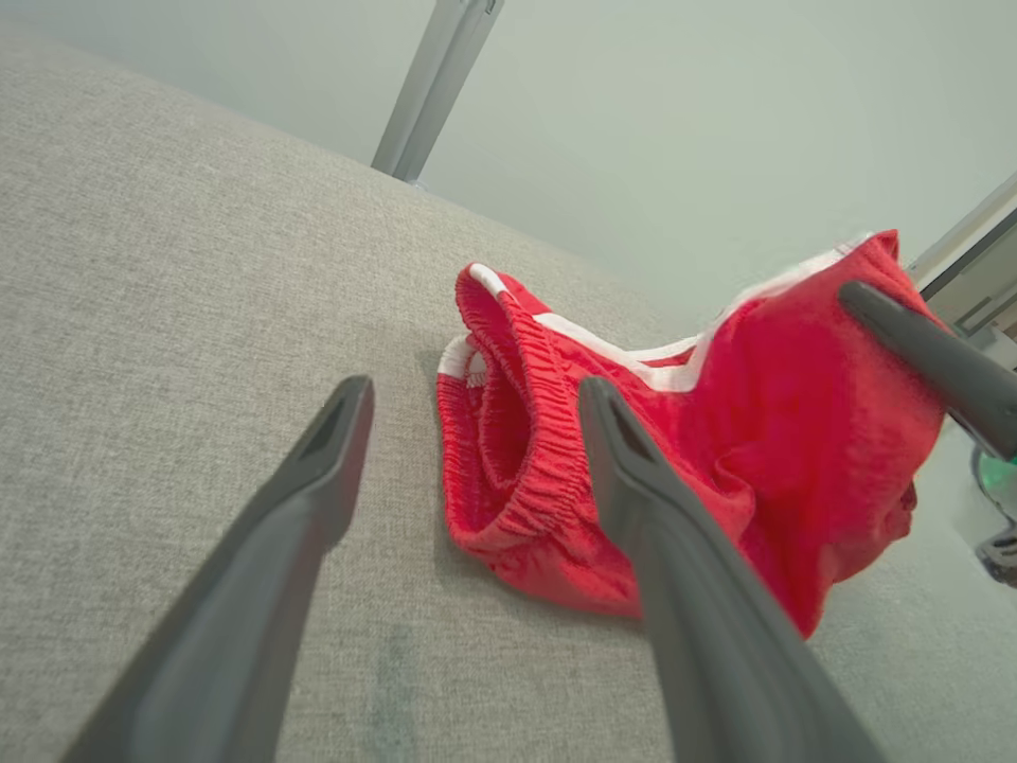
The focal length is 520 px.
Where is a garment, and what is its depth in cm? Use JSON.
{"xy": [791, 417], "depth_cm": 22.2}
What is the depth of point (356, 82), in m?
0.62
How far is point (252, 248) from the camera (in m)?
0.23
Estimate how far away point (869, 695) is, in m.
0.23
